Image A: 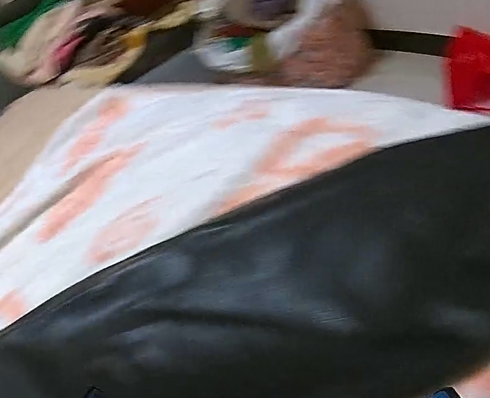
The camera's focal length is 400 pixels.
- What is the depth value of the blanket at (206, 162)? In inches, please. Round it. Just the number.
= 13
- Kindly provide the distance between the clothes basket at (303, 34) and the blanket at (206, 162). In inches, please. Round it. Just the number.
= 40
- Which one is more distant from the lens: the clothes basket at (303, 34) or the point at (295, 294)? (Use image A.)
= clothes basket at (303, 34)
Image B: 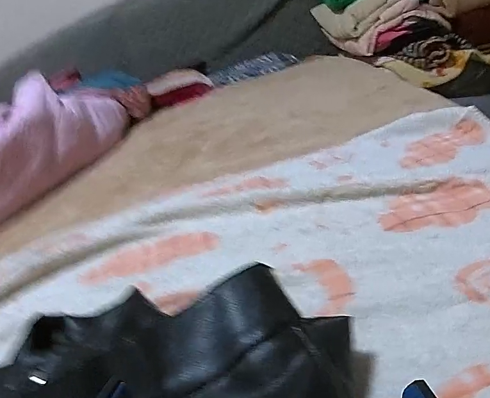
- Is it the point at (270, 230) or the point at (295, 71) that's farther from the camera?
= point at (295, 71)
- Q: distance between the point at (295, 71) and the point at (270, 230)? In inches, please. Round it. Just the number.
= 48
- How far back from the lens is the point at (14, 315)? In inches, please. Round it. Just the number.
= 17
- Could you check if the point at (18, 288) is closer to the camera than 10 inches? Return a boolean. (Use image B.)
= false
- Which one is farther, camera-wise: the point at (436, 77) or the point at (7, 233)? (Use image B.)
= point at (436, 77)
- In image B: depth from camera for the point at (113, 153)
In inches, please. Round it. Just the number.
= 46
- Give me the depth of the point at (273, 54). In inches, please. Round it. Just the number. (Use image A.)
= 49
